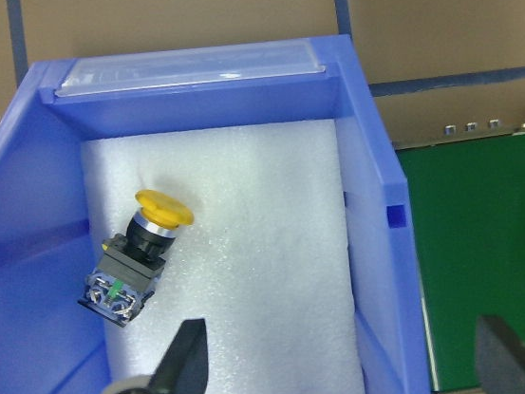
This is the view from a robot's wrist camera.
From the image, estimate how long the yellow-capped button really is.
0.036 meters
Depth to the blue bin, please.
0.251 meters
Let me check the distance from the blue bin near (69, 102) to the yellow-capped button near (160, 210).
0.080 meters
